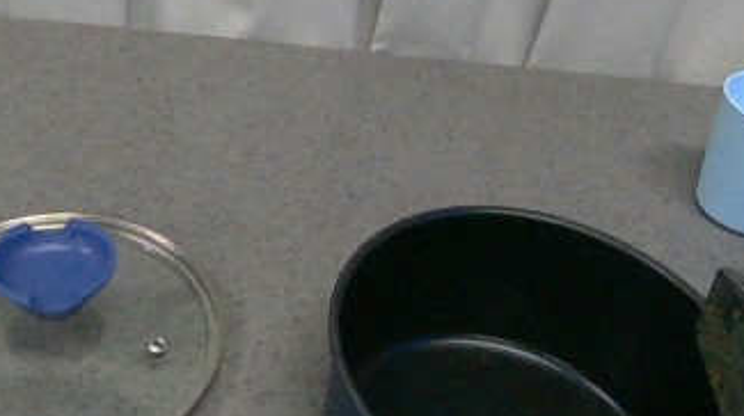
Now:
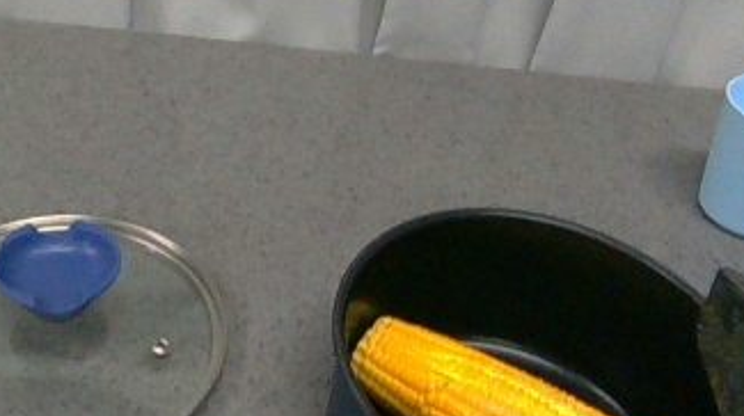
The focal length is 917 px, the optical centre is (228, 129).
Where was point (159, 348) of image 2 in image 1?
[155, 347]
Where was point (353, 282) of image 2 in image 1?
[349, 279]
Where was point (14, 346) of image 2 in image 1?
[10, 345]
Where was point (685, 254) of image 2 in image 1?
[683, 252]
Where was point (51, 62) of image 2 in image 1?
[47, 60]
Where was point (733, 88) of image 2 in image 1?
[731, 84]
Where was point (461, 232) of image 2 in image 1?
[457, 229]
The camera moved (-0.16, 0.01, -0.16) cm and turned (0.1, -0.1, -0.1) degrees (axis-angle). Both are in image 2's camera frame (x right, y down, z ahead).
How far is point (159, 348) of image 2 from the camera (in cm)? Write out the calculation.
Match in image 1: (155, 347)
Lens distortion: small
Corrected for the turn = (155, 347) rotated by (-0.1, 0.1, 0.1) degrees = (156, 349)
Shift in x = 156 - 159 = -3 px, too small to triangulate
Estimated depth ≈ 45.6 cm
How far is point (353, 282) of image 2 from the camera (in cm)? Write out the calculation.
Match in image 1: (349, 279)
Lens distortion: small
Corrected for the turn = (349, 279) rotated by (-0.1, 0.1, 0.1) degrees = (350, 281)
Shift in x = 350 - 353 = -3 px, too small to triangulate
Estimated depth ≈ 39.2 cm
